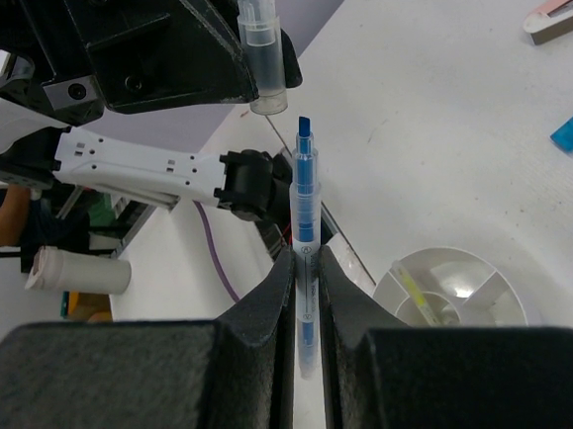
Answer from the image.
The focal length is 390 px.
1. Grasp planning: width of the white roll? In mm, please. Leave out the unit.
77
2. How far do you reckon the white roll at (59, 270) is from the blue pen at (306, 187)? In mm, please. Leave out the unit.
851
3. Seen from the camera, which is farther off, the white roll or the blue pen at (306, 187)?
white roll
